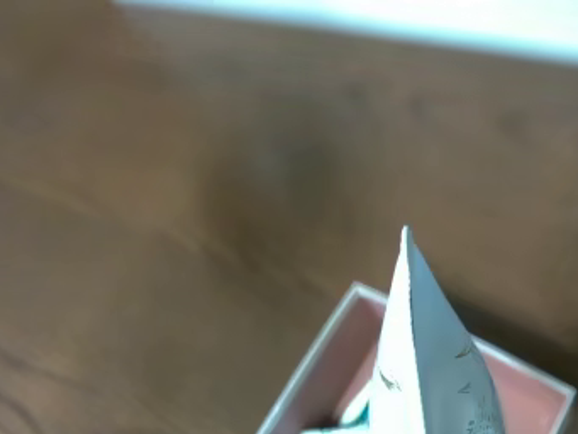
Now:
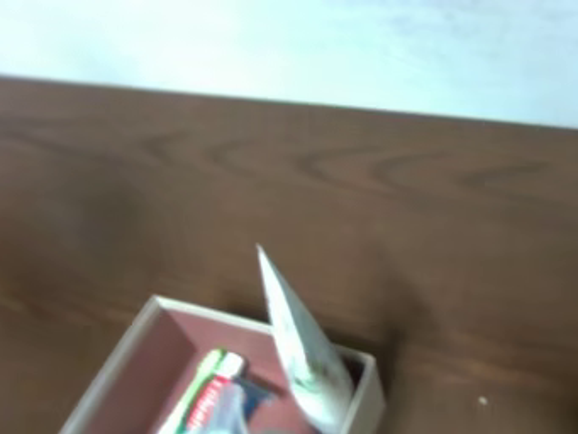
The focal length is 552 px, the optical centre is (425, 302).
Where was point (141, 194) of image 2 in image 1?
[339, 147]
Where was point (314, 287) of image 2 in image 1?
[505, 273]
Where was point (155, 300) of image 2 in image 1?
[354, 289]
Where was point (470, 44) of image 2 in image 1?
out of view
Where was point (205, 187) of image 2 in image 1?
[401, 145]
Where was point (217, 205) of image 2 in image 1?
[412, 167]
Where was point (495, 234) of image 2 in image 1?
out of view
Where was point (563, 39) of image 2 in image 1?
out of view
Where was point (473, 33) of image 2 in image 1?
out of view
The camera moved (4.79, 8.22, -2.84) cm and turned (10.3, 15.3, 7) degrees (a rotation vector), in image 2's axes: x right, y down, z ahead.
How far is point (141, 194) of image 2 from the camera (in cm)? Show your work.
Match in image 1: (339, 147)
Lens distortion: small
Without the rotation = (339, 147) rotated by (-10.3, -15.3, -7) degrees = (169, 263)
Parallax in y = 263 - 194 = 69 px
Pixels from centre = 263 - 302 = -39 px
Depth = (focal length * move down - pixels from centre * move ahead) / parallax = (552 * 8.22 - (-39) * (-2.84)) / 69 = (4537.44 - 110.76) / 69 = 4426.68 / 69 = 64.2 cm
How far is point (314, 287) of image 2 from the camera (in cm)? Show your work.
Match in image 1: (505, 273)
Lens distortion: small
Without the rotation = (505, 273) rotated by (-10.3, -15.3, -7) degrees = (359, 372)
Parallax in y = 372 - 287 = 85 px
Pixels from centre = 372 - 302 = 70 px
Depth = (focal length * move down - pixels from centre * move ahead) / parallax = (552 * 8.22 - 70 * (-2.84)) / 85 = (4537.44 - (-198.8)) / 85 = 4736.24 / 85 = 55.7 cm
